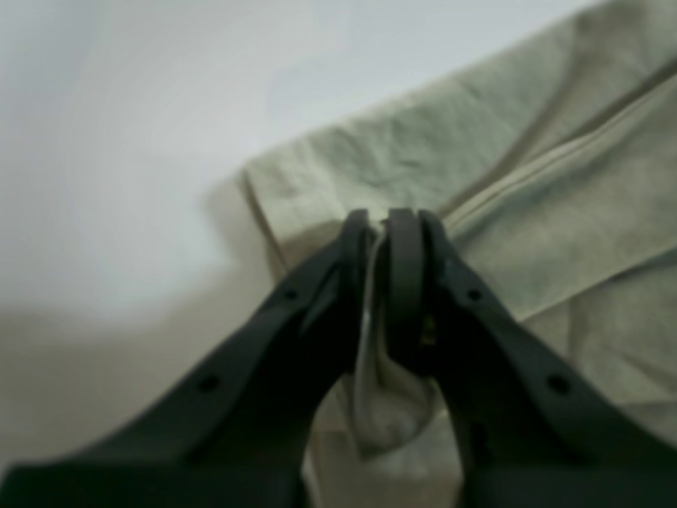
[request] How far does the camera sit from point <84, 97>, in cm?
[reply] 19.8 cm.
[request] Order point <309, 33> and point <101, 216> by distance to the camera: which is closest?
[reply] Point <309, 33>.
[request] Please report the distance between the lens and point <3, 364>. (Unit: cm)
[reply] 22.1 cm.
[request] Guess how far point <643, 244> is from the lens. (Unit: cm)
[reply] 11.5 cm.
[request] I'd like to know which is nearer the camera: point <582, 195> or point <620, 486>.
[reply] Point <620, 486>.
